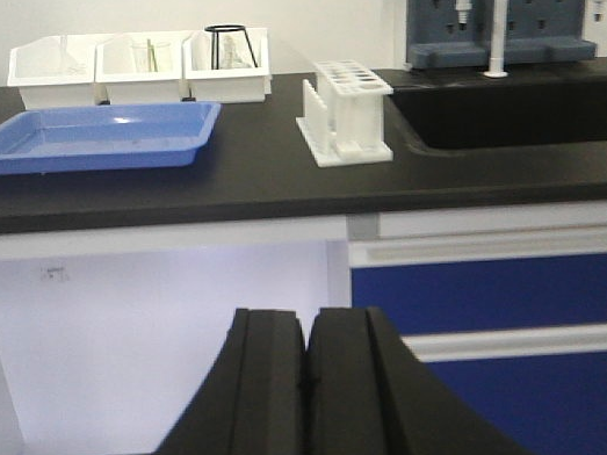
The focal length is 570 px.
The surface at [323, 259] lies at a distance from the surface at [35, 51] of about 699 millimeters.
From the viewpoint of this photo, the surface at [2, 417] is 1194 millimeters away.
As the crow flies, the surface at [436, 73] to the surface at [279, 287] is 567 millimeters.
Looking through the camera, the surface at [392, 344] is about 101 millimeters away.
